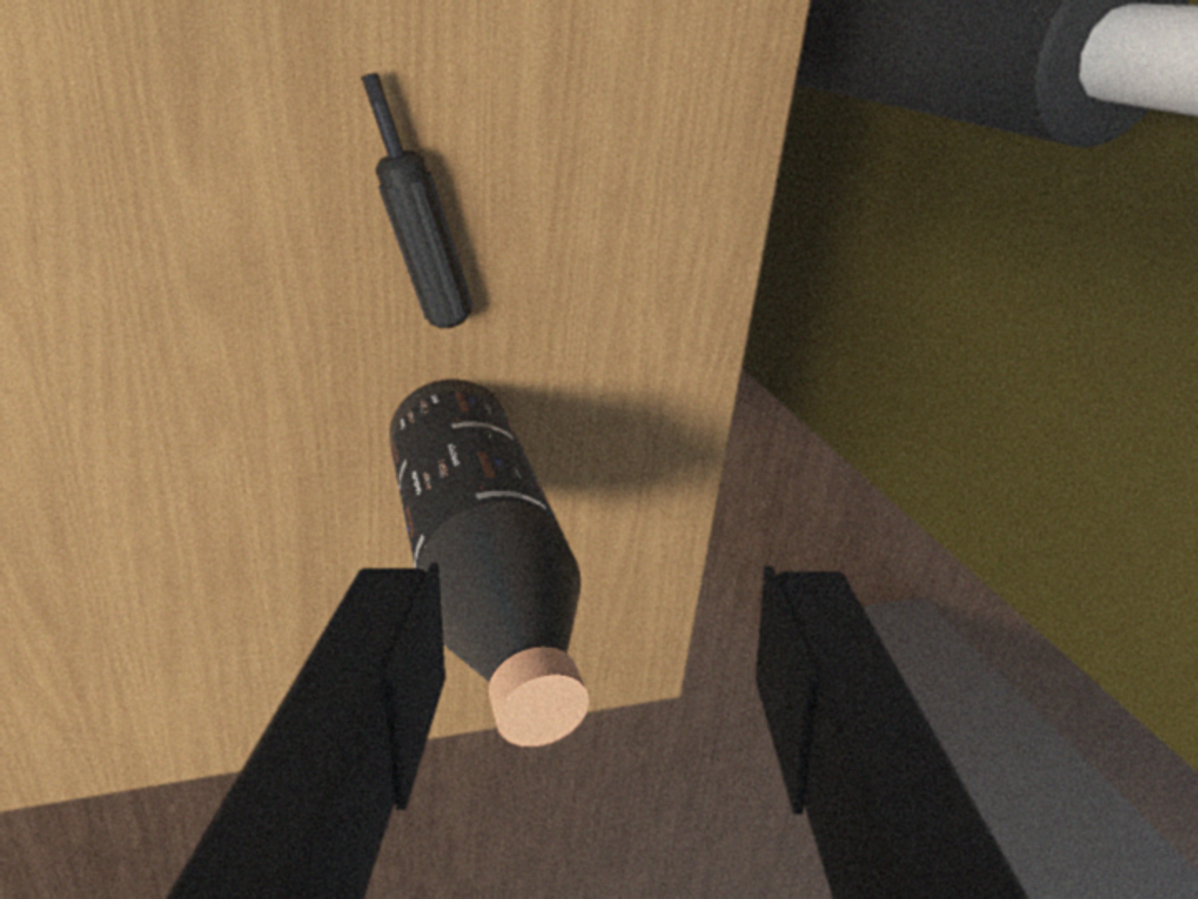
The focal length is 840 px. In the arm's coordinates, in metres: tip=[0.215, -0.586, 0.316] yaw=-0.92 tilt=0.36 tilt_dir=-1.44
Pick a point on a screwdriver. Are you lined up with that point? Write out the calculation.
Screwdriver: at (418, 222)
Spot straight below the gripper: (399, 195)
Gap right in the image ≈ 0.007 m
Gap up in the image ≈ -0.011 m
Image right, in the arm's axes = (cos(yaw), sin(yaw)) = (cos(-0.92), sin(-0.92)) = (0.606, -0.796)
Image up, in the arm's axes = (-sin(yaw), cos(yaw)) = (0.796, 0.606)
Move = gap right · image right + gap up · image up = 0.007 · (0.606, -0.796) + (-0.011) · (0.796, 0.606) = (-0.005, -0.012) m
Goal = tip + move = (0.215, -0.586) + (-0.005, -0.012) = (0.210, -0.598) m
Length of the move = √((-0.005)² + (-0.012)²) = 0.013 m
Lined up (within 0.02 m)? 0.013 < 0.02, so yes
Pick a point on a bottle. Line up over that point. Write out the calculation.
Bottle: at (491, 555)
Spot straight below the gripper: (399, 195)
Gap right in the image ≈ 0.008 m
Gap up in the image ≈ -0.098 m
Image right, in the arm's axes = (cos(yaw), sin(yaw)) = (cos(-0.92), sin(-0.92)) = (0.606, -0.796)
Image up, in the arm's axes = (-sin(yaw), cos(yaw)) = (0.796, 0.606)
Move = gap right · image right + gap up · image up = 0.008 · (0.606, -0.796) + (-0.098) · (0.796, 0.606) = (-0.073, -0.066) m
Goal = tip + move = (0.215, -0.586) + (-0.073, -0.066) = (0.142, -0.652) m
Length of the move = √((-0.073)² + (-0.066)²) = 0.098 m
Lined up before moving (within 0.02 m)? 0.098 ≥ 0.02, so no
